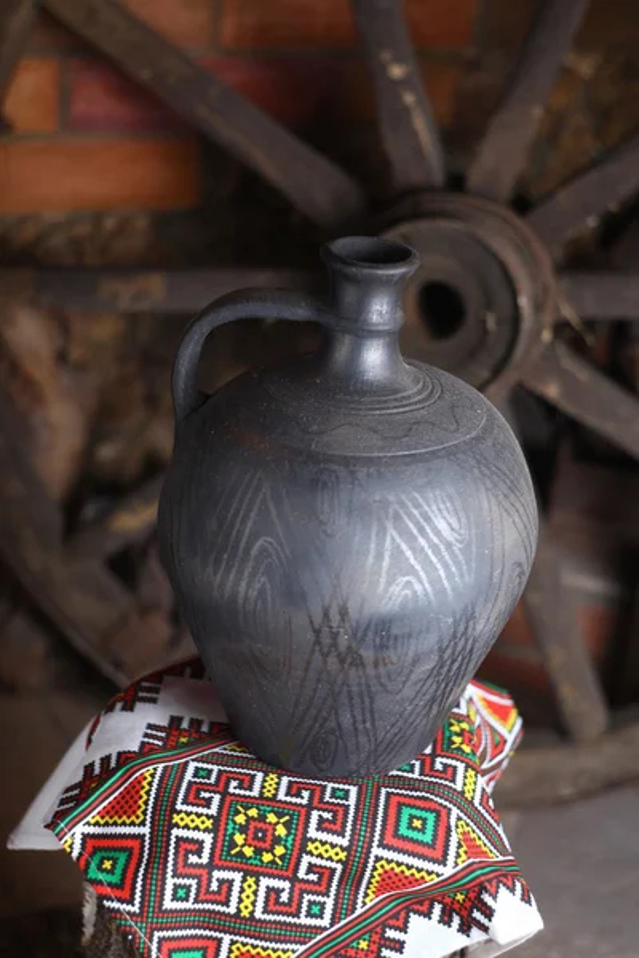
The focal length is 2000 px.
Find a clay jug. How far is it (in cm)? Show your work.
Position in the image: (342, 529)
Edge pixels: (333, 246), (352, 773)
Apparent size = sqrt((352 - 333)**2 + (773 - 246)**2) = 527 px
Physical size ~ 30.9 cm
Distance from the camera = focal length * physical size / apparent size = 2000 * 30.9 / 527 = 117.3 cm
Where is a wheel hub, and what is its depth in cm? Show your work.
Position in the image: (475, 289)
Edge pixels: (441, 193), (508, 388)
Apparent size = sqrt((508 - 441)**2 + (388 - 193)**2) = 206 px
Physical size ~ 16.3 cm
Distance from the camera = focal length * physical size / apparent size = 2000 * 16.3 / 206 = 158.3 cm
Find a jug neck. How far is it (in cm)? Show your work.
Position in the image: (366, 313)
Edge pixels: (366, 237), (366, 390)
Apparent size = 390 - 237 = 153 px
Physical size ~ 9.1 cm
Distance from the camera = focal length * physical size / apparent size = 2000 * 9.1 / 153 = 119.0 cm
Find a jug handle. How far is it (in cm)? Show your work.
Position in the image: (230, 315)
Edge pixels: (173, 379), (289, 291)
Apparent size = sqrt((289 - 173)**2 + (379 - 291)**2) = 146 px
Physical size ~ 8.8 cm
Distance from the camera = focal length * physical size / apparent size = 2000 * 8.8 / 146 = 120.5 cm
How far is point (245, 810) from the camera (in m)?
1.229
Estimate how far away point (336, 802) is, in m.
1.241
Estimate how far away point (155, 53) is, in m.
1.580
